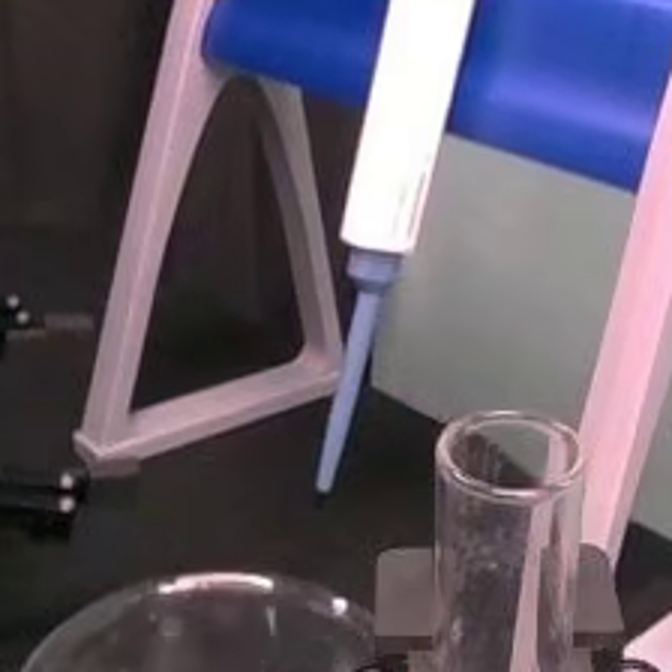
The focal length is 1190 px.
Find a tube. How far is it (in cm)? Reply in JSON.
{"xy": [508, 466], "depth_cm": 14.3}
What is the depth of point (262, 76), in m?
0.535
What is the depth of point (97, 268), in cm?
84.8
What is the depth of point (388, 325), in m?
1.104
